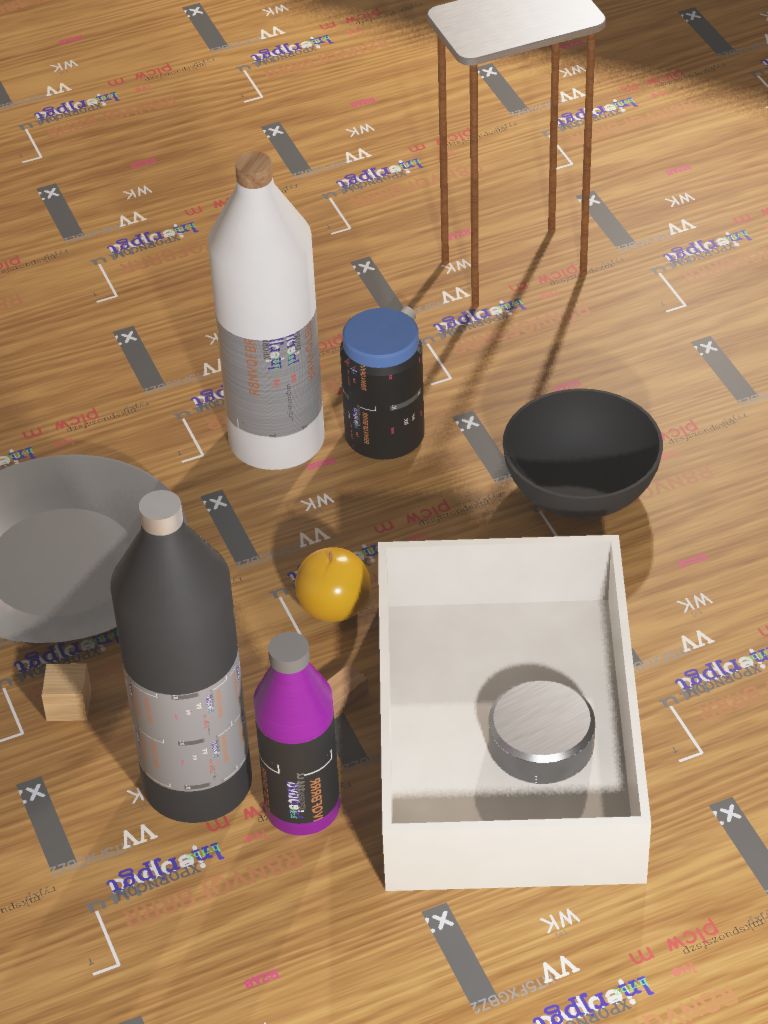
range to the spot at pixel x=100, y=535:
2.1 metres
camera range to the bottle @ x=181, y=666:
1.8 metres
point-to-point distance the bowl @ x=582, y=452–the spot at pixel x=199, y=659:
0.5 metres
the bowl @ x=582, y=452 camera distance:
2.2 metres
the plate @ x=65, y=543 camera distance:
2.1 metres
